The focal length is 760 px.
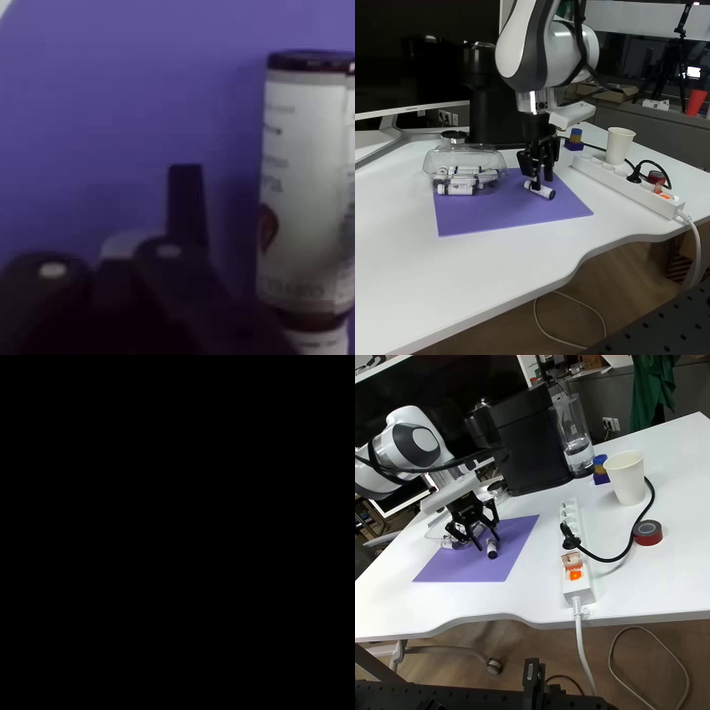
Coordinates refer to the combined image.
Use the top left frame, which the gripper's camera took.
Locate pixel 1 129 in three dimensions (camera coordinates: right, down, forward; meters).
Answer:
(-0.046, -0.013, 0.197)

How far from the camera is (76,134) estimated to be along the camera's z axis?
196 millimetres

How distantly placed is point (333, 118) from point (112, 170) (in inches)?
2.31

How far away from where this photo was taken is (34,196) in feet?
0.659

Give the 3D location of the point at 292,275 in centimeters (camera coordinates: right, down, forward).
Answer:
(2.7, 2.3, 18.3)

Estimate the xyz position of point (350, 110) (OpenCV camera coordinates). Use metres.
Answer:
(0.040, -0.016, 0.176)

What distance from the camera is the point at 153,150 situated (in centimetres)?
19.6

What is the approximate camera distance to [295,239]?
182 millimetres

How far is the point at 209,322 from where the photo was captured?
10.0cm

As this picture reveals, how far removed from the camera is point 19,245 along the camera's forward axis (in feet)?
0.671

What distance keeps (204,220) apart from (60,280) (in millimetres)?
35

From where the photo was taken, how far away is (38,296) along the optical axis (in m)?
0.112

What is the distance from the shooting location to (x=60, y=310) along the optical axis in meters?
0.111

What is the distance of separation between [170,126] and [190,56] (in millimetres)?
19

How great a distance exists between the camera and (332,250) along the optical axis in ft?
0.595

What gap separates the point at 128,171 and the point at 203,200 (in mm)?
53

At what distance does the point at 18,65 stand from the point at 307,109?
74 mm

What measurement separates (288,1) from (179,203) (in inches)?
2.62
